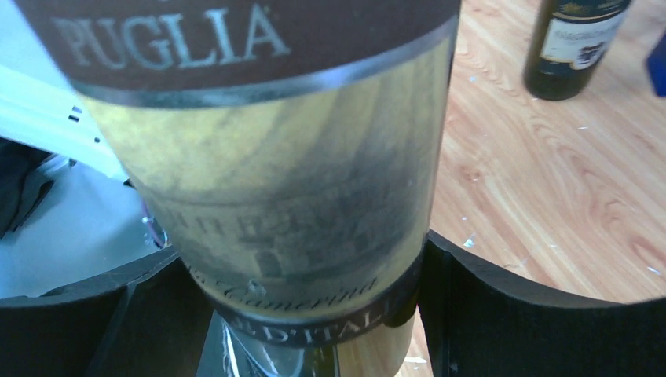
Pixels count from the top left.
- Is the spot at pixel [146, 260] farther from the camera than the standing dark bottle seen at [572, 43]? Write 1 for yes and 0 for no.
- 0
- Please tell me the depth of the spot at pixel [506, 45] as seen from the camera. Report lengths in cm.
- About 47.0 centimetres.
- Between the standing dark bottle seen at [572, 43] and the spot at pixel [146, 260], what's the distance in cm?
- About 41.3 centimetres.
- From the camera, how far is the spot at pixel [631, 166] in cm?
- About 35.5 centimetres.
